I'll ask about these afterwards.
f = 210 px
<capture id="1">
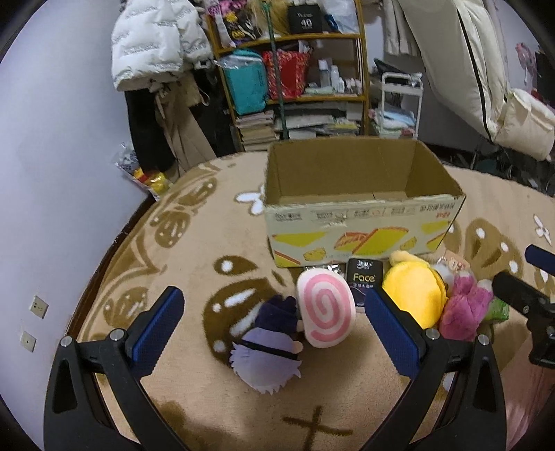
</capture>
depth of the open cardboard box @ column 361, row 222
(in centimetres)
Looks like 21.0 centimetres.
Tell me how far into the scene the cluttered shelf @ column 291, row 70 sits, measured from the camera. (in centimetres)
It's roughly 78.0 centimetres from the lens.
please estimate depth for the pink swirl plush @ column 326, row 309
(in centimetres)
Looks like 18.6 centimetres.
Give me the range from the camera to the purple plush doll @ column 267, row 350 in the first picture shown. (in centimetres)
17.6 centimetres, roughly.
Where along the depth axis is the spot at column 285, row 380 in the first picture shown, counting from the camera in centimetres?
About 17.0 centimetres from the camera.
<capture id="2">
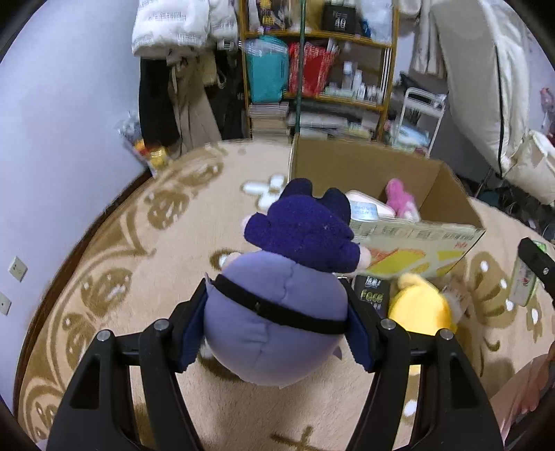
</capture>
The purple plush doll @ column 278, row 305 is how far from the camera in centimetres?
The depth is 8.0 centimetres.
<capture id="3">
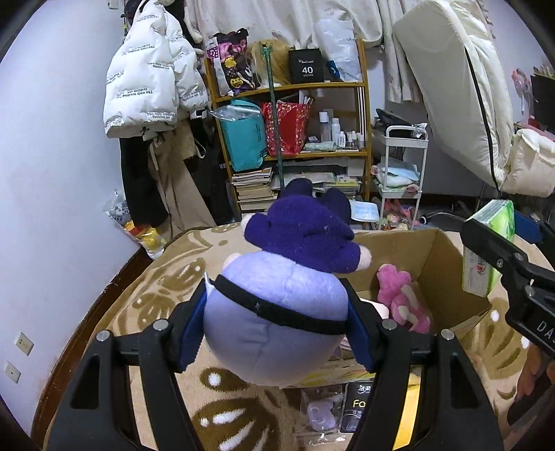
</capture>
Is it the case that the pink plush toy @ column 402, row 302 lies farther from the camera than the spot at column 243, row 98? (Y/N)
N
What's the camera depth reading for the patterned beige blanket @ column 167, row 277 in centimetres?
The depth is 39.3 centimetres.
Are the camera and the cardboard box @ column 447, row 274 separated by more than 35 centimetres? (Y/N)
N
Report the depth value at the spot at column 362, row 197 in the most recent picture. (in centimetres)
The spot at column 362, row 197 in the most recent picture sits about 103.8 centimetres away.
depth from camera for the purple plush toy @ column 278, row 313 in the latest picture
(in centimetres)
About 7.8 centimetres from the camera.
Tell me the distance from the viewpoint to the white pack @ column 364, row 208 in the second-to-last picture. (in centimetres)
I'd estimate 18.7 centimetres.
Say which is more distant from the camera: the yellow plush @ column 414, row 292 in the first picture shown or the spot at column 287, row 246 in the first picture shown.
I think the spot at column 287, row 246 in the first picture shown.
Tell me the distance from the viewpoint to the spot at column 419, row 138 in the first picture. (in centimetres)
Around 111.5 centimetres.
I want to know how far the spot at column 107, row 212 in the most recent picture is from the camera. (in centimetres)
Roughly 82.1 centimetres from the viewpoint.
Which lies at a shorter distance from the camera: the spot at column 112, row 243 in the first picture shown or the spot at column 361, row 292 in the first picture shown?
That would be the spot at column 361, row 292 in the first picture shown.
